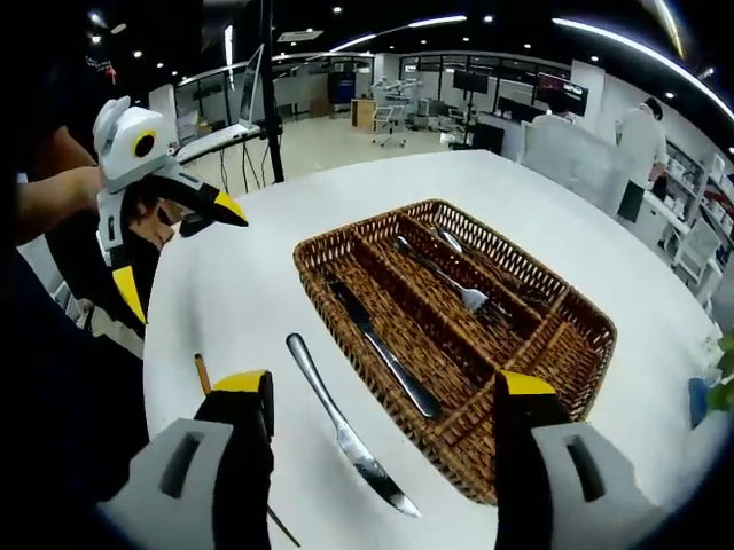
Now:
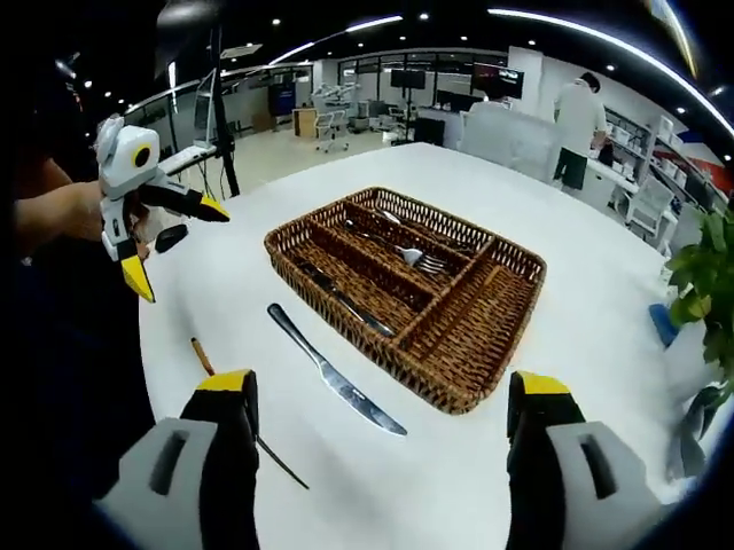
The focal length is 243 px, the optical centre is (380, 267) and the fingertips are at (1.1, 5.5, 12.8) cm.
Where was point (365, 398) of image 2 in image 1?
[385, 474]
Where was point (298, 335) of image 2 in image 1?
[318, 380]
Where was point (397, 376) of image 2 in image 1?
[431, 459]
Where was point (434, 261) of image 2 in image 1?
[497, 311]
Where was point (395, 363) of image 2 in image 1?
[430, 448]
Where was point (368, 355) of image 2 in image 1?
[401, 427]
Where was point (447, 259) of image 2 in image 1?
[514, 312]
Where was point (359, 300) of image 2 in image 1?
[400, 351]
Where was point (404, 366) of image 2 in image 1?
[440, 458]
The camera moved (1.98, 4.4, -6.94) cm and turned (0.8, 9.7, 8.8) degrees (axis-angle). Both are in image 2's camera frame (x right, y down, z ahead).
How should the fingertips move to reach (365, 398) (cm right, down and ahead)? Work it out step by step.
Match in image 1: (385, 474)
Lens distortion: too large to triangulate
Estimated depth ≈ 21.7 cm
Right of the camera ≈ -1.5 cm
Down from the camera ≈ 13.1 cm
Offset = (right, down, depth) - fingertips = (-1.5, 13.1, 21.7) - (1.1, 5.5, 12.8) = (-2.6, 7.6, 8.9) cm
Would the fingertips close on that exact spot? no
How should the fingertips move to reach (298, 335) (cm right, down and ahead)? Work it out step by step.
Match in image 1: (318, 380)
Lens distortion: too large to triangulate
Estimated depth ≈ 26.9 cm
Right of the camera ≈ -9.7 cm
Down from the camera ≈ 8.1 cm
Offset = (right, down, depth) - fingertips = (-9.7, 8.1, 26.9) - (1.1, 5.5, 12.8) = (-10.8, 2.6, 14.1) cm
Would the fingertips close on that exact spot? no
